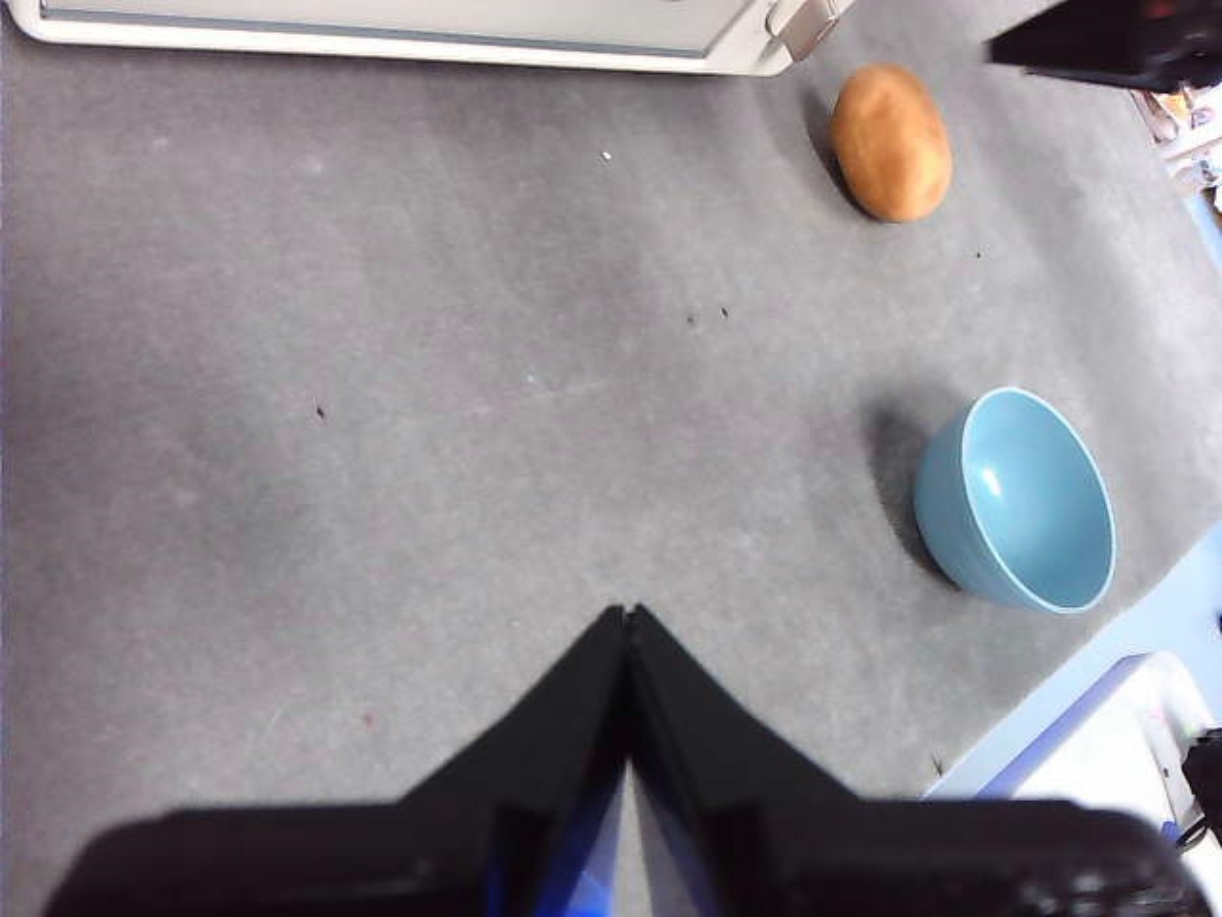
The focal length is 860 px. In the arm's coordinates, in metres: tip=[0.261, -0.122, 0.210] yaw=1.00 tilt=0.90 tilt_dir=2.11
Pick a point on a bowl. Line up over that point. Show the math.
Bowl: pixel (1016, 524)
Spot straight below the gripper: (328, 775)
Error right in the image ≈ 0.366 m
Error up in the image ≈ 0.147 m
Image right, in the arm's axes = (cos(yaw), sin(yaw)) = (cos(1.00), sin(1.00)) = (0.540, 0.841)
Image up, in the arm's axes = (-sin(yaw), cos(yaw)) = (-0.841, 0.540)
Move = error right · image right + error up · image up = 0.366 · (0.540, 0.841) + 0.147 · (-0.841, 0.540) = (0.074, 0.387) m
Goal = tip + move = (0.261, -0.122) + (0.074, 0.387) = (0.335, 0.265) m
Length of the move = √(0.074² + 0.387²) = 0.394 m
Lined up already (within 0.02 m)? 0.394 ≥ 0.02, so no
